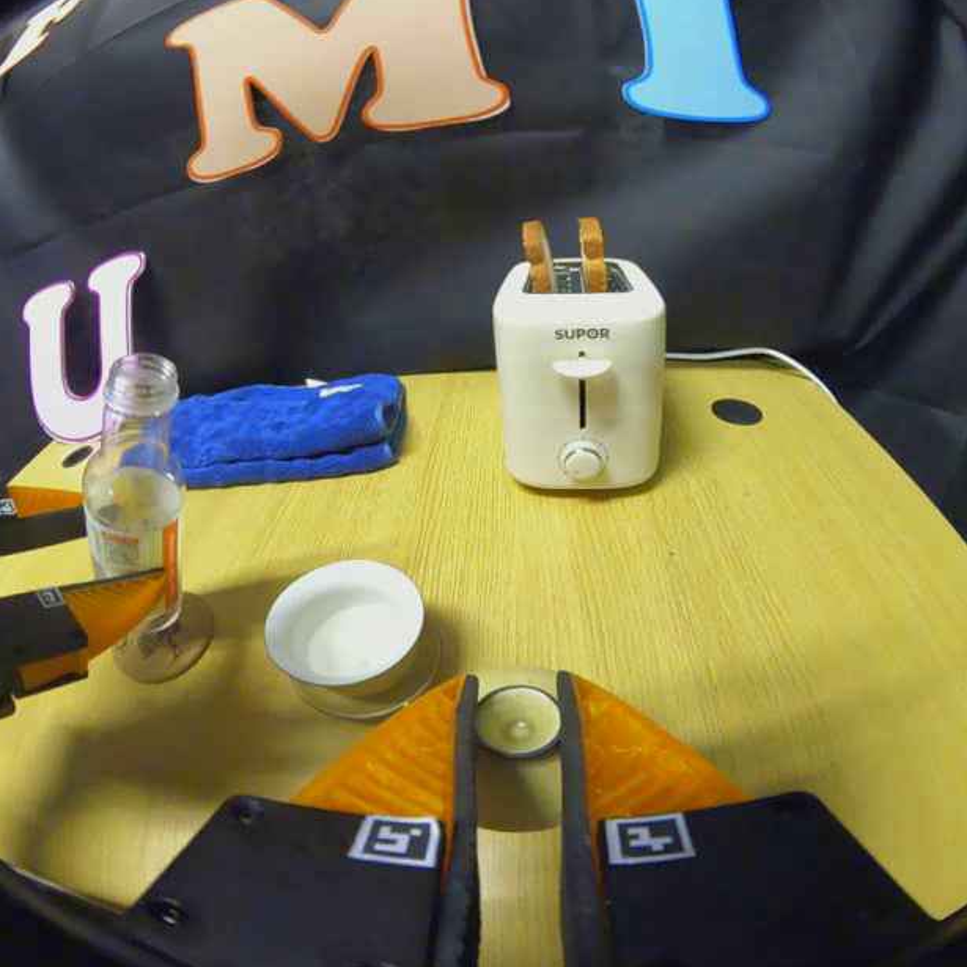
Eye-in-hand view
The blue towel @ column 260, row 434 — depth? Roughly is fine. 49 centimeters from the camera.
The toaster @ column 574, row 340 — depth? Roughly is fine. 33 centimeters from the camera.
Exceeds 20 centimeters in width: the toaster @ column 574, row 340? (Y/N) N
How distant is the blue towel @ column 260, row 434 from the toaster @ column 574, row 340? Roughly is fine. Roughly 36 centimeters in a straight line.
